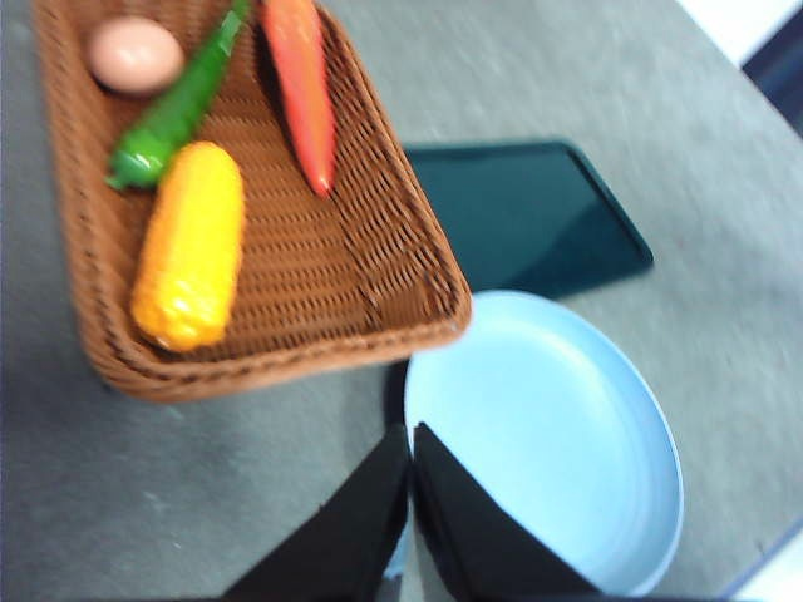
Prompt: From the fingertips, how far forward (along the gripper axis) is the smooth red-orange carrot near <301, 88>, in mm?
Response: 317 millimeters

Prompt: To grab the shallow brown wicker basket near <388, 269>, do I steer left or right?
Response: Left

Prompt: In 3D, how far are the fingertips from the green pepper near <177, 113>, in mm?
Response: 308 millimeters

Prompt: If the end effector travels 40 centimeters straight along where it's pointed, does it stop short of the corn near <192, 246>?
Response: No

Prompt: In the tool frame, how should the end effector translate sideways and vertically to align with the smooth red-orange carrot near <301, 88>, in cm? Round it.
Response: 8 centimeters left; 7 centimeters up

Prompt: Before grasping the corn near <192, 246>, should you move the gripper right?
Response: No

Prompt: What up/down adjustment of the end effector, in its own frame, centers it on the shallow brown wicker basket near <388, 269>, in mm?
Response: 38 millimeters down

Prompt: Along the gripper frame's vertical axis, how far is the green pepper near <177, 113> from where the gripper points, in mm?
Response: 56 millimeters up

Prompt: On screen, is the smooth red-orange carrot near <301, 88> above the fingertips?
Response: Yes

